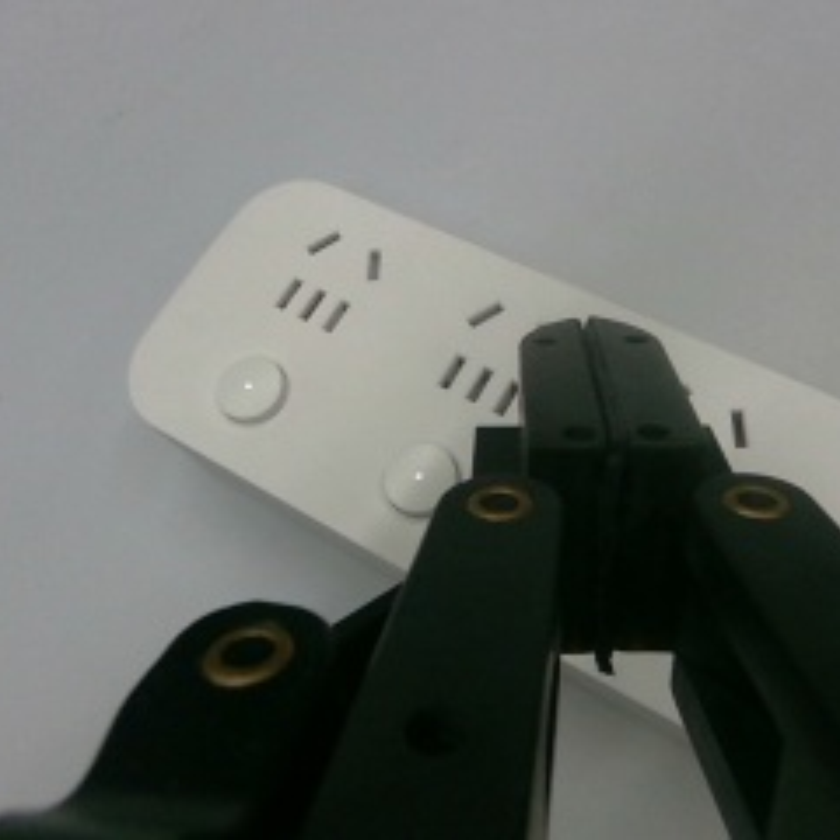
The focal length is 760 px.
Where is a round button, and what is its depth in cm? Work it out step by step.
Position in the image: (421, 477)
Edge pixels: (394, 506), (449, 452)
Apparent size = √((449 - 394)² + (506 - 452)²) = 77 px
Real size ≈ 1.5 cm
Distance from the camera = focal length · real size / apparent size = 760 · 1.5 / 77 = 14.8 cm
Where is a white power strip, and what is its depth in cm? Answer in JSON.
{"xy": [316, 372], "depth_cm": 15.9}
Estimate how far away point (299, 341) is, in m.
0.162
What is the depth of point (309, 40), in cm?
23.7
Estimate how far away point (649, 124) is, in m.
0.211
